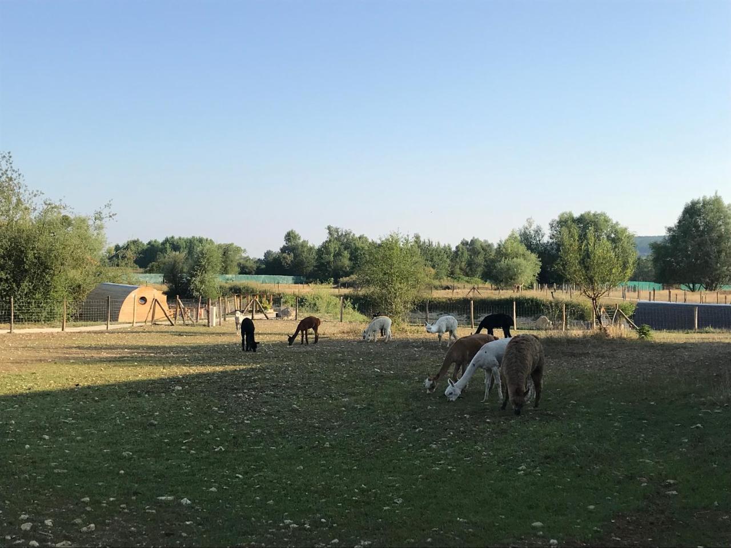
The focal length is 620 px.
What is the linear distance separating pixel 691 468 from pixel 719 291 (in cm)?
7220

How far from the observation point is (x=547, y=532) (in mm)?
6465

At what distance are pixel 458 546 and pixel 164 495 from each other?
12.0 ft

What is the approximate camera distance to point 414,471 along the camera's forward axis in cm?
866

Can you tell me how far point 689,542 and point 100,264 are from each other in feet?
145

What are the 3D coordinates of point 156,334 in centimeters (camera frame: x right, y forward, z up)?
(-1089, 3216, -317)

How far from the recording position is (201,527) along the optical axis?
6.54 metres

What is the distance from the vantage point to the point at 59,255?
38656mm

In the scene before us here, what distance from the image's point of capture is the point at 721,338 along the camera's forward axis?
1139 inches

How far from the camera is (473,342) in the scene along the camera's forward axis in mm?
14719

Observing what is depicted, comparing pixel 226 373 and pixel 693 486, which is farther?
pixel 226 373

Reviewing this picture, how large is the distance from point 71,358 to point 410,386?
12.6 meters

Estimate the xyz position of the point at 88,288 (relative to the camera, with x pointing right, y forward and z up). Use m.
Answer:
(-18.72, 41.81, -0.99)

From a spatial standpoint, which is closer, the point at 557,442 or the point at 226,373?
the point at 557,442

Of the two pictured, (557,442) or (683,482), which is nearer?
(683,482)

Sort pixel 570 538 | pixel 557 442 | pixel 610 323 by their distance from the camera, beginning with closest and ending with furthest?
1. pixel 570 538
2. pixel 557 442
3. pixel 610 323

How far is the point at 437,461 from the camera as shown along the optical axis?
9.15m

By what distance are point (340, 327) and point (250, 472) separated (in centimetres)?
2985

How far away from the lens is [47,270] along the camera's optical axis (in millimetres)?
38781

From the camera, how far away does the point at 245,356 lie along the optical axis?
2189 centimetres

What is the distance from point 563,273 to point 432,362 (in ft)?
45.1

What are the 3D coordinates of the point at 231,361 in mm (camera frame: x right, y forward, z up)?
(-4496, 20656, -2911)

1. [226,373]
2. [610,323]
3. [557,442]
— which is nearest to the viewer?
[557,442]
